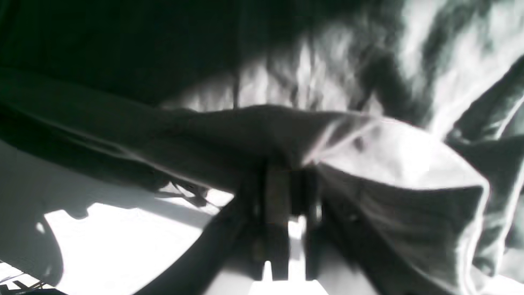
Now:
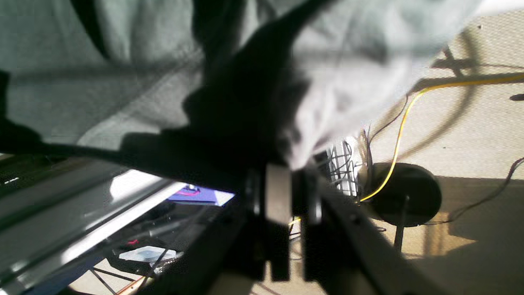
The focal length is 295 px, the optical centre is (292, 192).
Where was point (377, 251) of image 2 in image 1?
on the gripper
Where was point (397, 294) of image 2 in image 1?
on the gripper
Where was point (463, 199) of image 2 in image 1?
out of view
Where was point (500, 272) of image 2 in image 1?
out of view
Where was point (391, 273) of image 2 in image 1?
on the gripper
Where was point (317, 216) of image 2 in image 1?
on the gripper
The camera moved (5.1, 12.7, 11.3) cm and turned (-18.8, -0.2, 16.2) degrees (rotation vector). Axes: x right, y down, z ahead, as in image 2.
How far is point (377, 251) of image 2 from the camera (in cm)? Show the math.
Same point in image 1: it moves with the camera, so can't triangulate
Depth ≈ 7.0 cm
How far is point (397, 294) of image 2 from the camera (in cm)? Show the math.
Same point in image 1: it moves with the camera, so can't triangulate
Depth ≈ 5.8 cm
